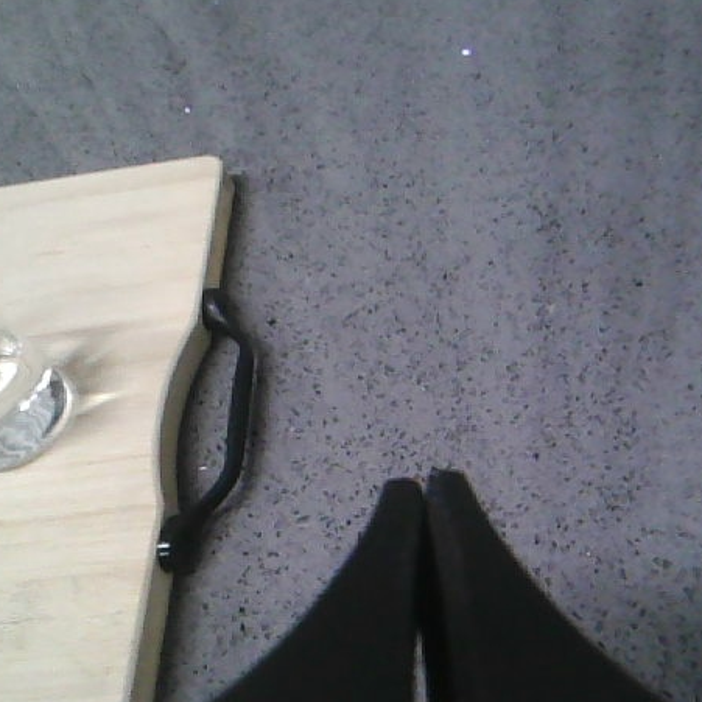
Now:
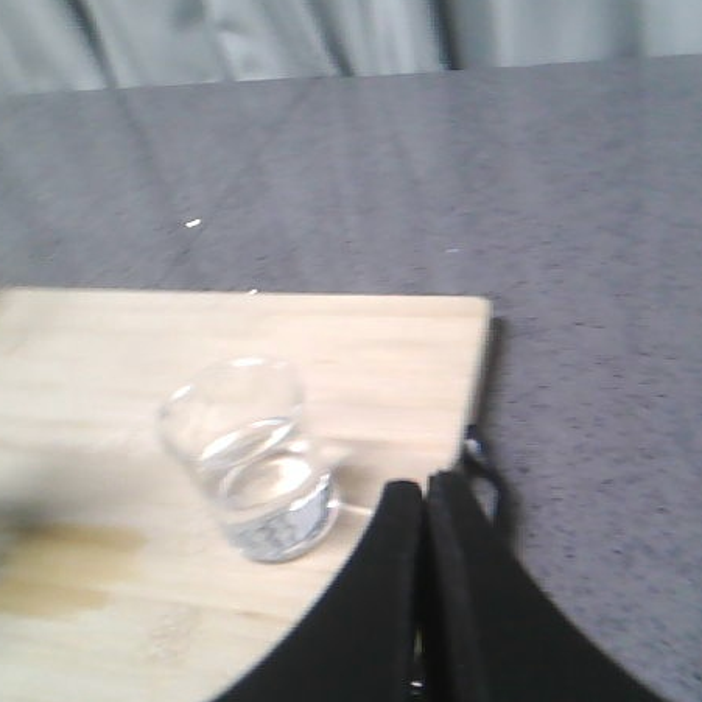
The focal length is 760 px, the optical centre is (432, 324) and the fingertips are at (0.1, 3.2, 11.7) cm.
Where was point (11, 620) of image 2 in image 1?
out of view
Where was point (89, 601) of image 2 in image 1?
out of view
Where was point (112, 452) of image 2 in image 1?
out of view
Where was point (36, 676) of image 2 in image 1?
out of view
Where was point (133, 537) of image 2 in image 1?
out of view
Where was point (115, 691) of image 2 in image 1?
out of view
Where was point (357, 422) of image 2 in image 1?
[86, 310]
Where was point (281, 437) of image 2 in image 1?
out of view
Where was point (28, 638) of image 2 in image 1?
out of view
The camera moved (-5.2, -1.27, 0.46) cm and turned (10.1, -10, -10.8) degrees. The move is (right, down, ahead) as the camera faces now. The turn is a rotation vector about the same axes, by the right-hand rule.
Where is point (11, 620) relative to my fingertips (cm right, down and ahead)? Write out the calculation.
In image 1: out of view, so can't triangulate
Depth ≈ 27.0 cm
Right of the camera ≈ -14.8 cm
Down from the camera ≈ 10.4 cm
Offset = (right, down, depth) − fingertips = (-14.8, 10.4, 27.0) − (0.1, 3.2, 11.7) = (-14.9, 7.2, 15.3) cm
Would the fingertips close on that exact spot? no
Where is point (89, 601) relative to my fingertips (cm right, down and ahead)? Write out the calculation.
In image 1: out of view, so can't triangulate
Depth ≈ 27.1 cm
Right of the camera ≈ -12.1 cm
Down from the camera ≈ 9.8 cm
Offset = (right, down, depth) − fingertips = (-12.1, 9.8, 27.1) − (0.1, 3.2, 11.7) = (-12.2, 6.6, 15.4) cm
Would the fingertips close on that exact spot? no
